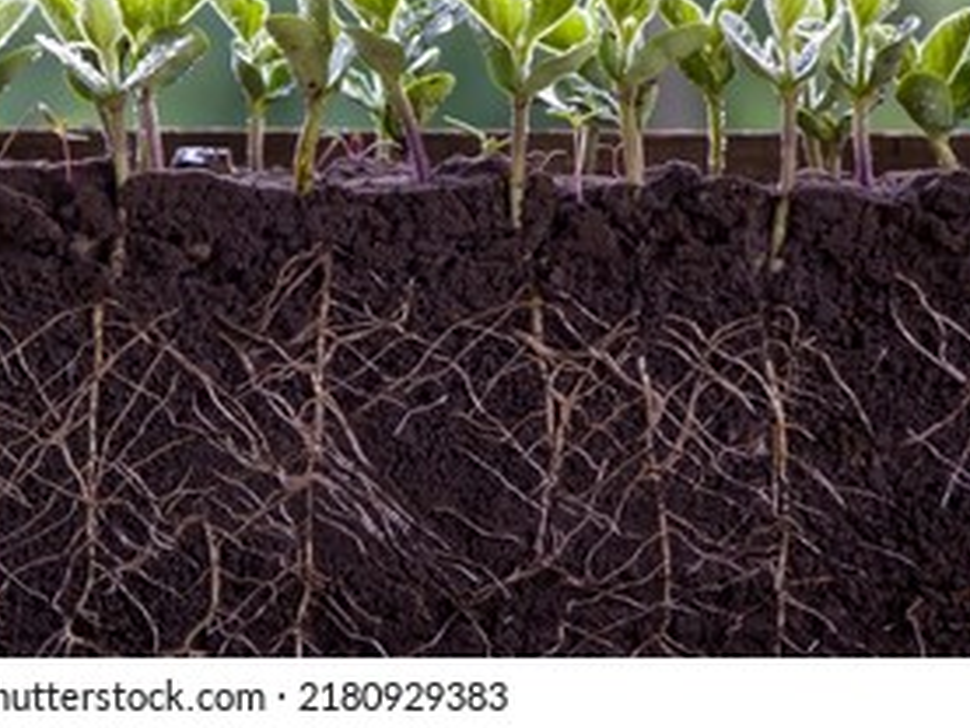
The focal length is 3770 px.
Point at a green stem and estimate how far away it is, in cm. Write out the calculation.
Pixel: (516, 159)
Edges: (513, 229), (523, 96)
Apparent span = √((523 - 513)² + (229 - 96)²) = 133 px
Actual span ≈ 4.3 cm
Distance = focal length · actual span / apparent span = 3770 · 4.3 / 133 = 121.9 cm
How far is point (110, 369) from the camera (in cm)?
121.5
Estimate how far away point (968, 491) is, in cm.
121.8
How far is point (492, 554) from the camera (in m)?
1.23
